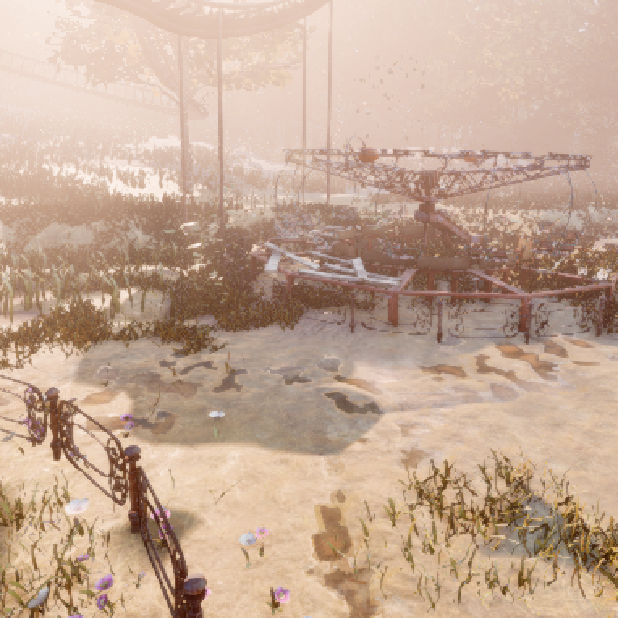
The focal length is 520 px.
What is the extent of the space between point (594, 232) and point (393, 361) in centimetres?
2380

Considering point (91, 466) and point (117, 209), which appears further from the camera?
point (117, 209)

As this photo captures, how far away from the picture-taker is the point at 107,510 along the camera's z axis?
625cm

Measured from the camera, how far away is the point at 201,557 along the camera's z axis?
18.3 feet

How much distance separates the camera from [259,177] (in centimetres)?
4587

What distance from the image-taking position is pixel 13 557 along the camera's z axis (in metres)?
5.66

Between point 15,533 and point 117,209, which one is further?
point 117,209

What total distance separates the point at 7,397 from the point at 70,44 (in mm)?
29020

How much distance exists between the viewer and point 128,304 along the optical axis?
14.6 meters

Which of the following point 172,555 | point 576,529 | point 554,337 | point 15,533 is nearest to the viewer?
point 172,555

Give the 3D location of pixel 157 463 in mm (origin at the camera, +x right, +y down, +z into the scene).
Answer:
(-1957, 1966, 7178)

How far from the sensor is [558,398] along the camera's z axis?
9.01 m

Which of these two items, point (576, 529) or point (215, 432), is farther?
point (215, 432)

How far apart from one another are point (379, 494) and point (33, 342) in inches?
336

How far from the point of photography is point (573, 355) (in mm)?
10958

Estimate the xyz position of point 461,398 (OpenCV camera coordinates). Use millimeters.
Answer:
(2629, 1476, 8945)

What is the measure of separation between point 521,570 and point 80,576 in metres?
4.12

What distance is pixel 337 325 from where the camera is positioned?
499 inches

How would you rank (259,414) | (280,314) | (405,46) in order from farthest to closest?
(405,46) → (280,314) → (259,414)

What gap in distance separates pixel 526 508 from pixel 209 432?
438 cm

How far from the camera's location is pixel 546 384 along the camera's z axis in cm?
964

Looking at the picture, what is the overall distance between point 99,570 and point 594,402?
7665mm

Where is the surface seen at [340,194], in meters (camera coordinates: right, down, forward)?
(2.69, -9.62, 41.97)
